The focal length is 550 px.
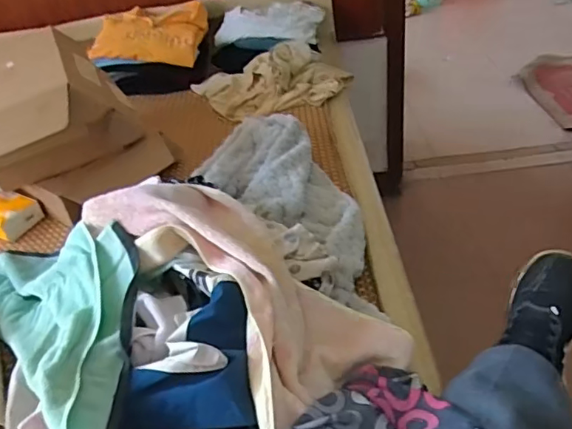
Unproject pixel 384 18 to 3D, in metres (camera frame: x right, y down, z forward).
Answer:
(0.300, -0.595, 1.679)

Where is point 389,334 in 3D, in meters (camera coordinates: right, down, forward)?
(0.134, 0.155, 0.712)

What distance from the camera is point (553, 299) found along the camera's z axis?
67.9cm

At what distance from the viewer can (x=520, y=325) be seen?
694mm

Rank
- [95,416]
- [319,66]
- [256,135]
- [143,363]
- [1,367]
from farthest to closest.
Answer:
[319,66]
[256,135]
[1,367]
[143,363]
[95,416]

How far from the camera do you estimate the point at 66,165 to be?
1.044 metres

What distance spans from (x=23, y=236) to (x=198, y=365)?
2.057ft

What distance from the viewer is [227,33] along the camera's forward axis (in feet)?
5.093

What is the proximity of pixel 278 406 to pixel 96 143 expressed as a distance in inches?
26.16

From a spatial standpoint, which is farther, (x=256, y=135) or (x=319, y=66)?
(x=319, y=66)

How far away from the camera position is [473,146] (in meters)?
2.284

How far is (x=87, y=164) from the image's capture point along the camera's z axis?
108.5cm

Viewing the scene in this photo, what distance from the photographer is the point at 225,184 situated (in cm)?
98.0

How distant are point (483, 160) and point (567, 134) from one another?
1.126 ft

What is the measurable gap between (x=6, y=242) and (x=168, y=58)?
634 millimetres

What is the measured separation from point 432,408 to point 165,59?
112.1cm

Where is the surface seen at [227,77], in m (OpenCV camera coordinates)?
(-0.155, -0.366, 1.470)

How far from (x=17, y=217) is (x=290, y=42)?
32.06 inches

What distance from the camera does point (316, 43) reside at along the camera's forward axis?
1.509m

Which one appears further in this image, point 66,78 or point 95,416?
point 66,78

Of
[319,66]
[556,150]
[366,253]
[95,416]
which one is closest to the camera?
[95,416]

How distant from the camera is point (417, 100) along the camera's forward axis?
2.429 m

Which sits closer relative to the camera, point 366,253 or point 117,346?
point 117,346
